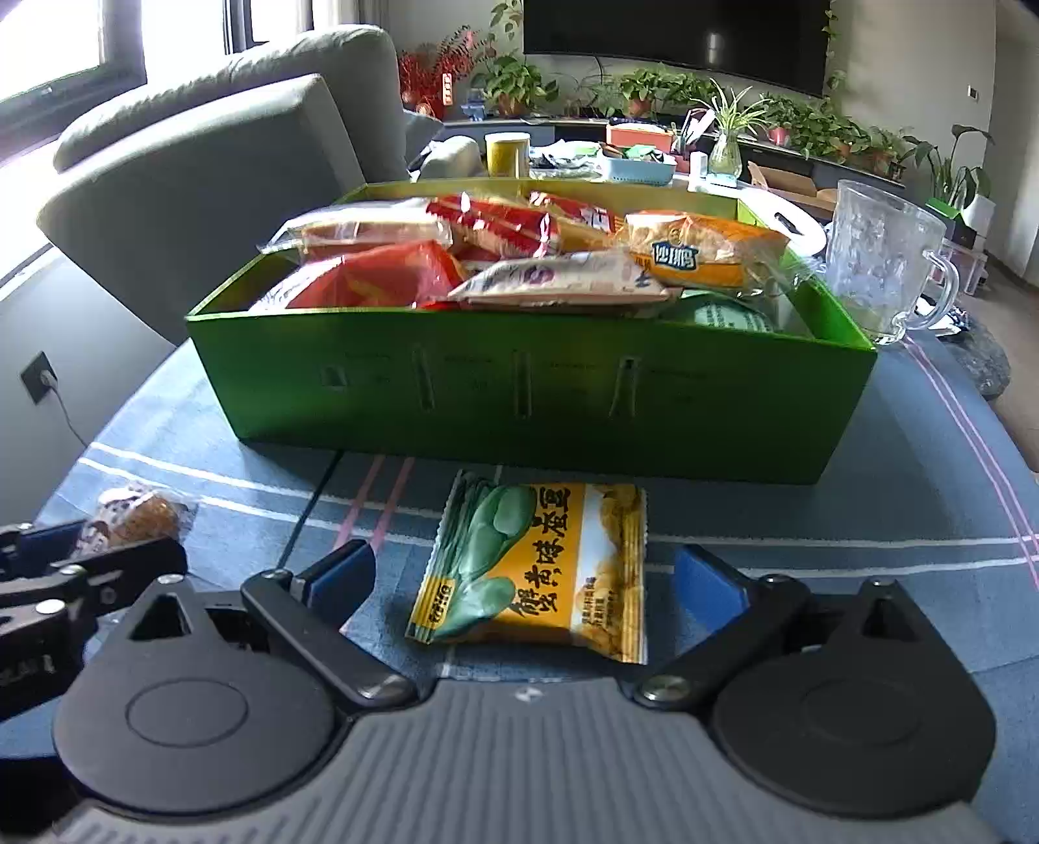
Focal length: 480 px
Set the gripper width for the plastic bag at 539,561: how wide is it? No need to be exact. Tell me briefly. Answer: Maybe 7 centimeters.
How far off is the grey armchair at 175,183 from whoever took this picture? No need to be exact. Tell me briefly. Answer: Close to 39 centimeters.
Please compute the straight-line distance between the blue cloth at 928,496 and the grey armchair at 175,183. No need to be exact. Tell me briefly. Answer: 71 centimeters
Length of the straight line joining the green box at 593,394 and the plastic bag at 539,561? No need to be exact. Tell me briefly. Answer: Approximately 6 centimeters.
